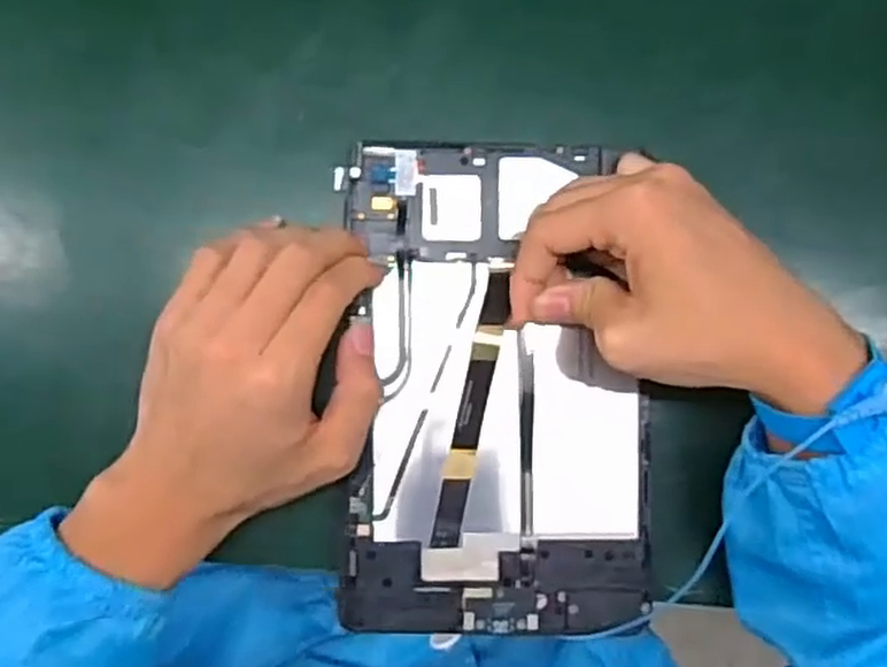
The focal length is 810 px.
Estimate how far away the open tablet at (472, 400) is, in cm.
40.5
